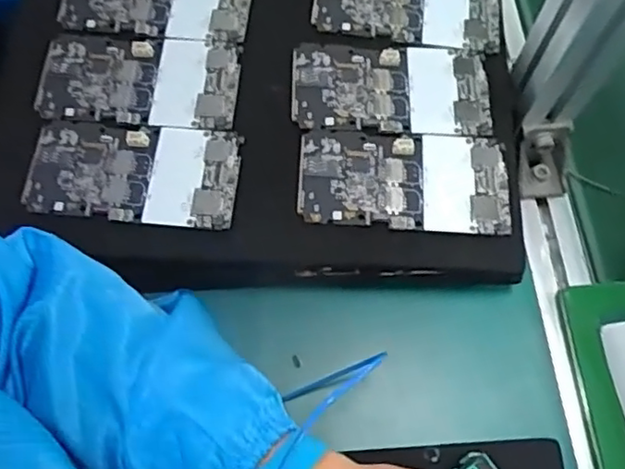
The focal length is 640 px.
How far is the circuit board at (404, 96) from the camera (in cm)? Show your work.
Edges: (291, 85), (490, 94)
Real span ≈ 13.2 cm
Span in pixels = √((490 - 291)² + (94 - 85)²) = 199 px
Depth = focal length × real span / span in pixels = 640 × 13.2 / 199 = 42.5 cm
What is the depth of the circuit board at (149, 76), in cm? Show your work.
Edges: (41, 76), (238, 87)
Real span ≈ 13.1 cm
Span in pixels = √((238 - 41)² + (87 - 76)²) = 197 px
Depth = focal length × real span / span in pixels = 640 × 13.1 / 197 = 42.6 cm
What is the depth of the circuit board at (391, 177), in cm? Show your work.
Edges: (298, 177), (509, 188)
Real span ≈ 13.2 cm
Span in pixels = √((509 - 298)² + (188 - 177)²) = 211 px
Depth = focal length × real span / span in pixels = 640 × 13.2 / 211 = 40.0 cm
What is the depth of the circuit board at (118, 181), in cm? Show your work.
Edges: (30, 164), (237, 183)
Real span ≈ 13.0 cm
Span in pixels = √((237 - 30)² + (183 - 164)²) = 208 px
Depth = focal length × real span / span in pixels = 640 × 13.0 / 208 = 40.0 cm
